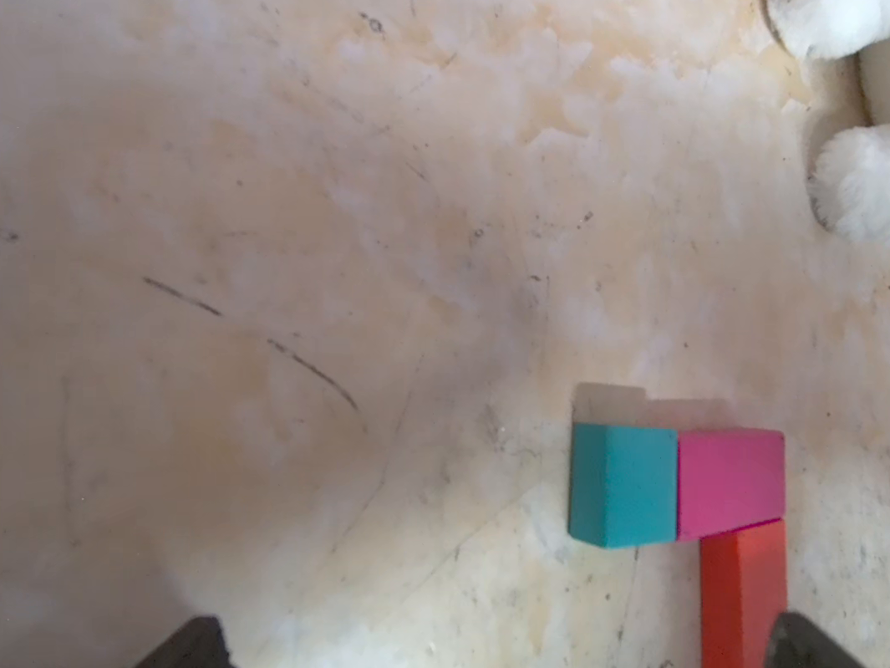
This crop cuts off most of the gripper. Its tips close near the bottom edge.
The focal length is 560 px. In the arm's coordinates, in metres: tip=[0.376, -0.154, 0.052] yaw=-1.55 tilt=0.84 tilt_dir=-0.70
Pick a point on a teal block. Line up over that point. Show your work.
Teal block: pixel (626, 459)
Spot straight below the gripper: (389, 587)
Offset right in the image ≈ 0.062 m
Offset up in the image ≈ 0.024 m
Image right, in the arm's axes = (cos(yaw), sin(yaw)) = (cos(-1.55), sin(-1.55)) = (0.021, -1.000)
Image up, in the arm's axes = (-sin(yaw), cos(yaw)) = (1.000, 0.021)
Move = offset right × image right + offset up × image up = 0.062 × (0.021, -1.000) + 0.024 × (1.000, 0.021) = (0.025, -0.061) m
New position = tip + move = (0.376, -0.154) + (0.025, -0.061) = (0.401, -0.215) m
Length of the move = √(0.025² + (-0.061)²) = 0.066 m
Lined up to begin with (within 0.02 m)? 0.066 ≥ 0.02, so no
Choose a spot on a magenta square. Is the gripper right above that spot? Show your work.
Magenta square: pixel (731, 462)
Spot straight below the gripper: (389, 587)
Offset right in the image ≈ 0.110 m
Offset up in the image ≈ 0.020 m
Image right, in the arm's axes = (cos(yaw), sin(yaw)) = (cos(-1.55), sin(-1.55)) = (0.021, -1.000)
Image up, in the arm's axes = (-sin(yaw), cos(yaw)) = (1.000, 0.021)
Move = offset right × image right + offset up × image up = 0.110 × (0.021, -1.000) + 0.020 × (1.000, 0.021) = (0.022, -0.110) m
New position = tip + move = (0.376, -0.154) + (0.022, -0.110) = (0.398, -0.264) m
Length of the move = √(0.022² + (-0.110)²) = 0.112 m
Lined up (within 0.02 m)? 0.112 ≥ 0.02, so no
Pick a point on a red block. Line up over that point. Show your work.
Red block: pixel (743, 559)
Spot straight below the gripper: (389, 587)
Offset right in the image ≈ 0.118 m
Offset up in the image ≈ -0.009 m, ignoring height (the point only appears above the landing spot because of the viewpoint)
Image right, in the arm's axes = (cos(yaw), sin(yaw)) = (cos(-1.55), sin(-1.55)) = (0.021, -1.000)
Image up, in the arm's axes = (-sin(yaw), cos(yaw)) = (1.000, 0.021)
Move = offset right × image right + offset up × image up = 0.118 × (0.021, -1.000) + (-0.009) × (1.000, 0.021) = (-0.007, -0.118) m
New position = tip + move = (0.376, -0.154) + (-0.007, -0.118) = (0.369, -0.272) m
Length of the move = √((-0.007)² + (-0.118)²) = 0.118 m
Lined up to begin with (within 0.02 m)? 0.118 ≥ 0.02, so no
